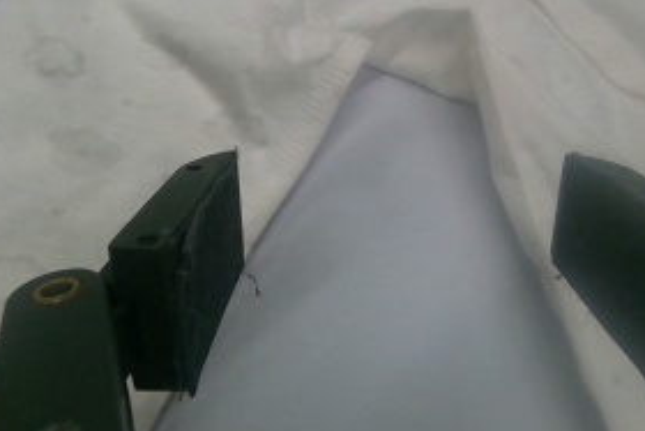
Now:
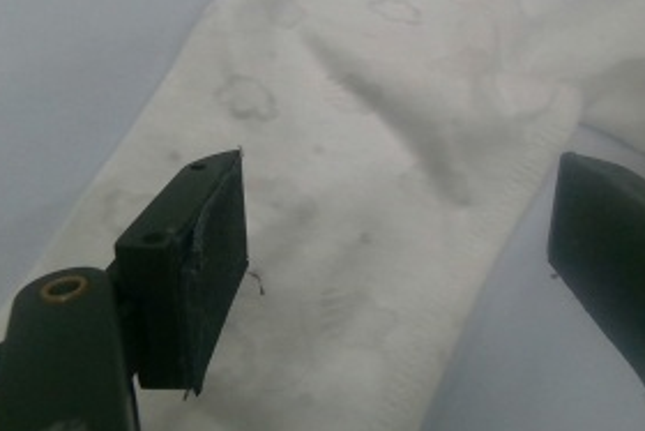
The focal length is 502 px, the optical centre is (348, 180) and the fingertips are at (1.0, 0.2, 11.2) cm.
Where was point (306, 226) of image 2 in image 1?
[109, 169]
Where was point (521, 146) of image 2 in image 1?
[309, 89]
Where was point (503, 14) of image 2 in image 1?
out of view
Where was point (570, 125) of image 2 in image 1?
[353, 69]
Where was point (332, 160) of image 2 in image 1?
[140, 111]
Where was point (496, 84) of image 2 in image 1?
[291, 36]
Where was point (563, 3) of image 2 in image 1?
out of view
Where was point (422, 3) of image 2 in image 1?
out of view
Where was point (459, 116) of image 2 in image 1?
[252, 65]
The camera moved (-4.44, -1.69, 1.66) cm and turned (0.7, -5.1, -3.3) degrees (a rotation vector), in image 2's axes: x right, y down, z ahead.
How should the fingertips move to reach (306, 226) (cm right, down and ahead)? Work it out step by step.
Same point in image 1: (109, 169)
Lens distortion: small
With the camera's turn undone = (109, 169) rotated by (-0.7, 5.1, 3.3) degrees = (163, 163)
Disparity in x = 163 - 306 = -143 px
Pixels from centre = 163 - 348 = -185 px
Depth = (focal length * move right - pixels from centre * move ahead) / disparity = (502 * (-4.44) - (-185) * 1.66) / (-143) = (-2228.88 - (-307.1)) / (-143) = -1921.78 / (-143) = 13.4 cm
Right of the camera = (x - centre x) * depth / focal length = (306 - 348) * 13.4 / 502 = -1.1 cm
Down from the camera = (y - centre y) * depth / focal length = (226 - 180) * 13.4 / 502 = 1.2 cm
Offset = (right, down, depth) - fingertips = (-1.1, 1.2, 13.4) - (1.0, 0.2, 11.2) = (-2.1, 1.0, 2.2) cm
If I closed now, would that point be between the fingertips? no
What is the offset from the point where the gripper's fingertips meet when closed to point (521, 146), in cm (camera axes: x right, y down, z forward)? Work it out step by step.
Same point in image 1: (309, 89)
Lens distortion: small
With the camera's turn undone = (309, 89) rotated by (-0.7, 5.1, 3.3) degrees = (359, 95)
Disparity in x = 359 - 521 = -162 px
Pixels from centre = 359 - 348 = 11 px
Depth = (focal length * move right - pixels from centre * move ahead) / disparity = (502 * (-4.44) - 11 * 1.66) / (-162) = (-2228.88 - 18.26) / (-162) = -2247.14 / (-162) = 13.9 cm
Right of the camera = (x - centre x) * depth / focal length = (521 - 348) * 13.9 / 502 = 4.8 cm
Down from the camera = (y - centre y) * depth / focal length = (146 - 180) * 13.9 / 502 = -0.9 cm
Offset = (right, down, depth) - fingertips = (4.8, -0.9, 13.9) - (1.0, 0.2, 11.2) = (3.8, -1.1, 2.7) cm
If I closed now, would that point be between the fingertips? no
